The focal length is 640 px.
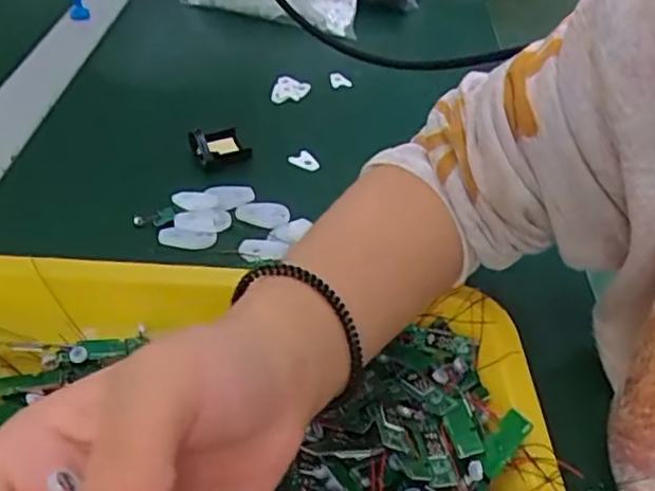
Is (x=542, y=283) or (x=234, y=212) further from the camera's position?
(x=234, y=212)

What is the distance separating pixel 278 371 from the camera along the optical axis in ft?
0.616

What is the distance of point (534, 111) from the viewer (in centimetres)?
27.4

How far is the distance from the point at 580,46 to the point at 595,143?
0.039 meters

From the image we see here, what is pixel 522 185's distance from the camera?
0.948 feet

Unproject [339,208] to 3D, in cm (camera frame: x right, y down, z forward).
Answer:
(0.6, -1.7, 30.4)

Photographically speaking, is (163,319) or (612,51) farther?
(163,319)

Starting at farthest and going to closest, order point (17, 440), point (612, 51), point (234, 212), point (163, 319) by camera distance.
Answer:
point (234, 212), point (163, 319), point (612, 51), point (17, 440)

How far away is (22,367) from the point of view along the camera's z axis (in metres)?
0.325

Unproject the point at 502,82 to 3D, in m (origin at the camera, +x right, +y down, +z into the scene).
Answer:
(0.080, -0.075, 0.294)

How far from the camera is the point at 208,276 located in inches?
13.70

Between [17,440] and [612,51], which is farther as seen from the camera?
[612,51]

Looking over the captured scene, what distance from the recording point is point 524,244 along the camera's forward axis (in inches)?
12.82

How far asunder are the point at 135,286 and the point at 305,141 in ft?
0.939

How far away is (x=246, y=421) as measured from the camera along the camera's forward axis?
0.583ft

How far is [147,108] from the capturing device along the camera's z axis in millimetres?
529

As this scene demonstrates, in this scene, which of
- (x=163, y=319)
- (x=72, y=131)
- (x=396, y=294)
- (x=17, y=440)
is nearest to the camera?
(x=17, y=440)

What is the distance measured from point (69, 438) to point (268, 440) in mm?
56

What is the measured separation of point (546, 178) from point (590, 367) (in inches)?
5.45

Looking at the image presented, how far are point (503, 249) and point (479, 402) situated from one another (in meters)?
0.078

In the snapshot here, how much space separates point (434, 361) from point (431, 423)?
0.041 m

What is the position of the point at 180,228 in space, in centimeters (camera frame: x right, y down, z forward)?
(-9.5, -1.1, 41.6)

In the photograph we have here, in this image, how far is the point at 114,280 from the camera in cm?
34.1
